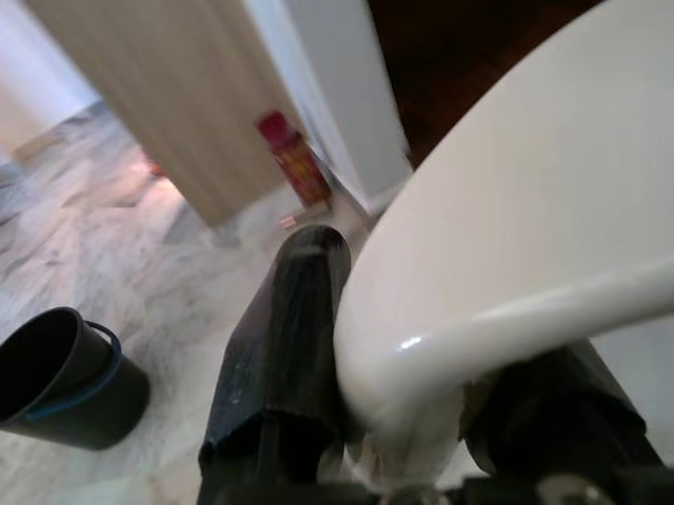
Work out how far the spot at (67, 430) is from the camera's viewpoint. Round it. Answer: 0.92 metres
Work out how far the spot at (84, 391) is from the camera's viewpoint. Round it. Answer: 0.89 metres
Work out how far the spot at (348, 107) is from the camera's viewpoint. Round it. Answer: 0.92 metres
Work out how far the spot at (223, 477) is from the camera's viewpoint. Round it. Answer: 0.07 metres
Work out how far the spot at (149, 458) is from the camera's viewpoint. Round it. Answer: 0.96 metres
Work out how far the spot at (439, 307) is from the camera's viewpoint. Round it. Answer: 0.06 metres
